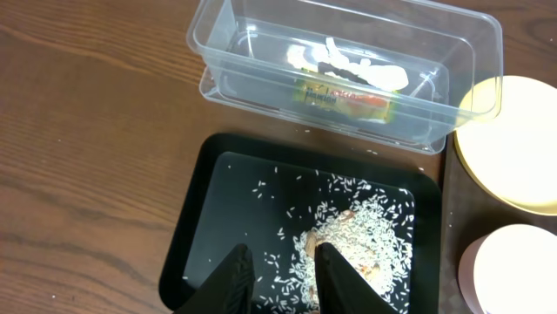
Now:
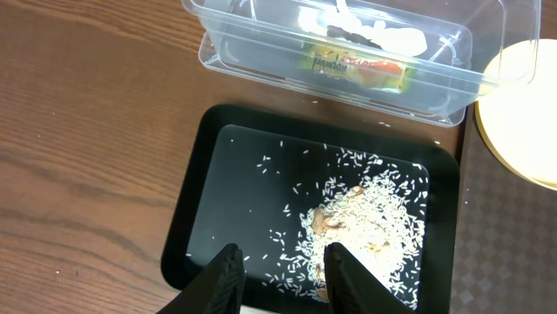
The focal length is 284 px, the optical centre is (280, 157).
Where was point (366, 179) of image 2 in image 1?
[356, 203]
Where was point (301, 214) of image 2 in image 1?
[295, 237]
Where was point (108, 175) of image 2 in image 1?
[109, 200]
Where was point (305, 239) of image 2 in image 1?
[299, 261]
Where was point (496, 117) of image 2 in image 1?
[474, 145]
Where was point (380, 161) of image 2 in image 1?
[369, 187]
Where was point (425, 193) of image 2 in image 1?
[411, 216]
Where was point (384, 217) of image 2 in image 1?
[373, 240]
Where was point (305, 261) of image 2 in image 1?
[299, 283]
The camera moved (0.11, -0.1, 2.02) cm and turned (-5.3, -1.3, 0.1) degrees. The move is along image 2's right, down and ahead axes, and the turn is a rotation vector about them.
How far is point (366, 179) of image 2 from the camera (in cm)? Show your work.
Same point in image 1: (356, 203)
Lens distortion: small
Corrected for the turn = (356, 203) rotated by (5.3, 1.3, -0.1) degrees = (362, 176)
Parallax in x = 362 - 366 = -4 px, too small to triangulate
Estimated depth ~ 32.0 cm
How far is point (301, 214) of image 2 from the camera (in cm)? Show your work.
Same point in image 1: (295, 237)
Lens distortion: small
Corrected for the turn = (295, 237) rotated by (5.3, 1.3, -0.1) degrees = (301, 209)
Parallax in y = 209 - 214 = -5 px, too small to triangulate
Estimated depth ~ 31.0 cm
